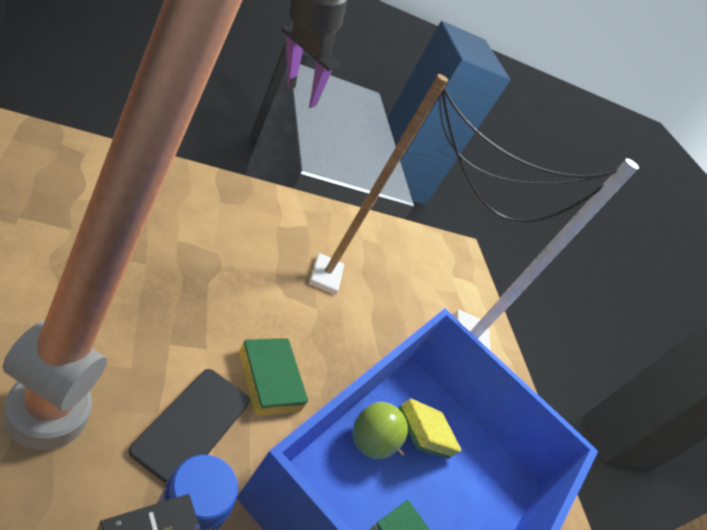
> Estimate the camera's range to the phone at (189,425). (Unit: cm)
The phone at (189,425) appears at a camera distance of 71.8 centimeters.
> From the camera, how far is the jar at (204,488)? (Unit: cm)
The jar at (204,488) has a depth from the camera of 55.2 centimeters.
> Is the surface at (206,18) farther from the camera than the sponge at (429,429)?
No.
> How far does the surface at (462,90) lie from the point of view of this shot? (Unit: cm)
By my estimate, the surface at (462,90) is 236.3 centimeters from the camera.
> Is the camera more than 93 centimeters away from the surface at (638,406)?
Yes.
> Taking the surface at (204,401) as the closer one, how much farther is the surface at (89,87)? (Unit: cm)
The distance from the camera to the surface at (89,87) exceeds that to the surface at (204,401) by 154.7 centimeters.
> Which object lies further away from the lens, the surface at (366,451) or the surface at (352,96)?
Depth comparison of the surface at (366,451) and the surface at (352,96): the farther is the surface at (352,96).
